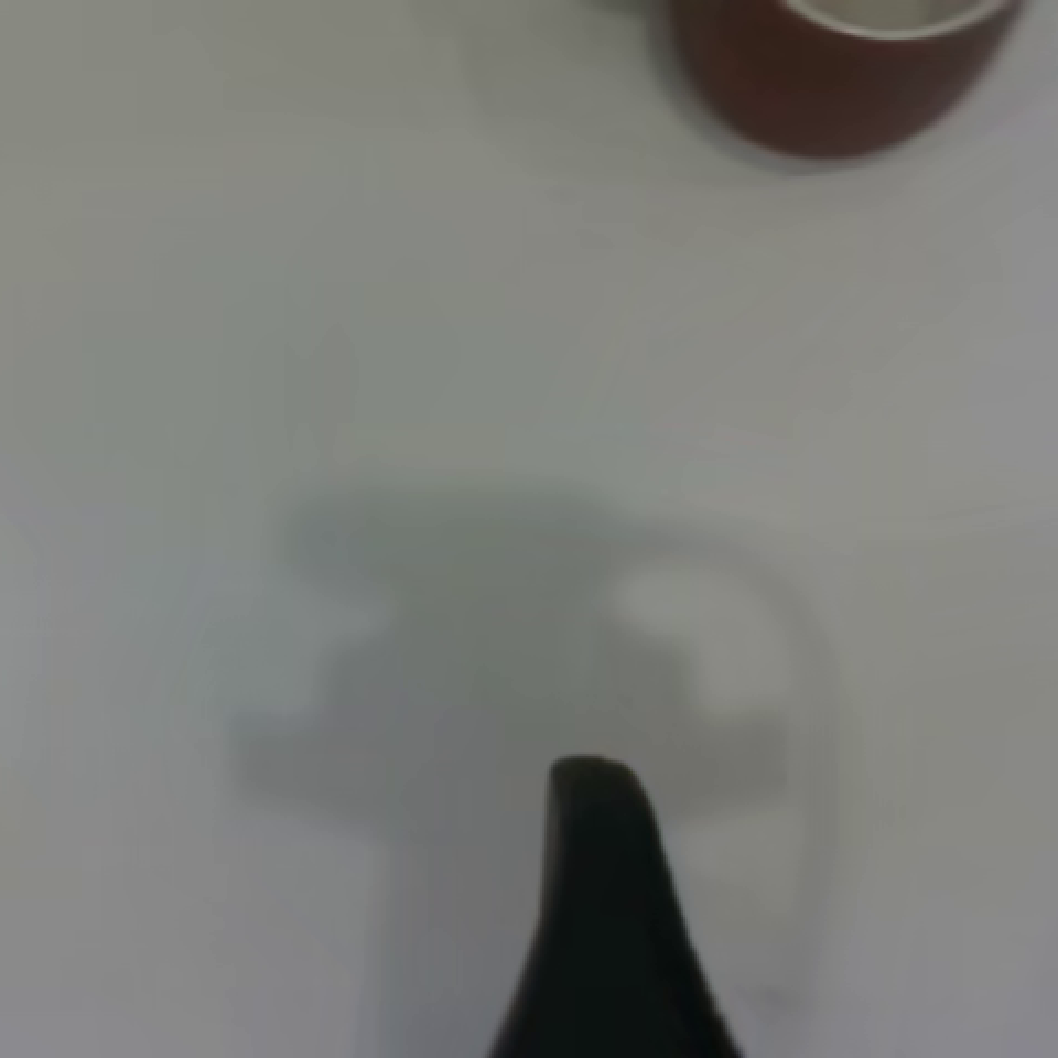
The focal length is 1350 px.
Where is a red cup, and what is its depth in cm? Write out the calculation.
Location: (821, 78)
Edge pixels: (695, 79), (975, 79)
Size in the image = 975 − 695 = 280 px
Physical size ≈ 7.5 cm
Distance from the camera = focal length × physical size / size in the image = 1350 × 7.5 / 280 = 36.2 cm
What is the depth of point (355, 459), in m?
0.430
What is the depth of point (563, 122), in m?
0.425
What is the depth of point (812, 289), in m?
0.415
